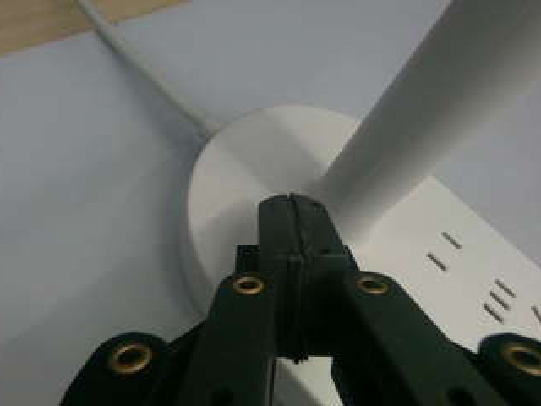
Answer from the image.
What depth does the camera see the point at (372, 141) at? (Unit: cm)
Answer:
9.0 cm.
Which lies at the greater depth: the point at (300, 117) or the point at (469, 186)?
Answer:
The point at (469, 186).
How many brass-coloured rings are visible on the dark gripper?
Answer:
Four brass-coloured rings are visible on the gripper.
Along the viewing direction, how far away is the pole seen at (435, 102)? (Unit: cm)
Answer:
7.4 cm.
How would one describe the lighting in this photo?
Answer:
Rather dim.
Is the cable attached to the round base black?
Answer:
No, the cable attached to the round base is white.
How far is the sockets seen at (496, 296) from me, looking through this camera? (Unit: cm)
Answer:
12.9 cm.
